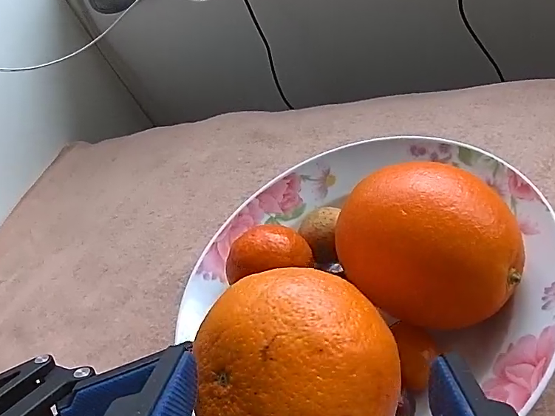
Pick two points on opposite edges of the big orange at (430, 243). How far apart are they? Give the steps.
Physical span ≈ 7.0 cm
Edges: (351, 193), (510, 294)
Span in the image = sqrt((510 - 351)^2 + (294 - 193)^2) = 188 px
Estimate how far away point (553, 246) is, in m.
0.161
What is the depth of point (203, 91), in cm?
56.9
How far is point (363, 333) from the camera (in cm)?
12.1
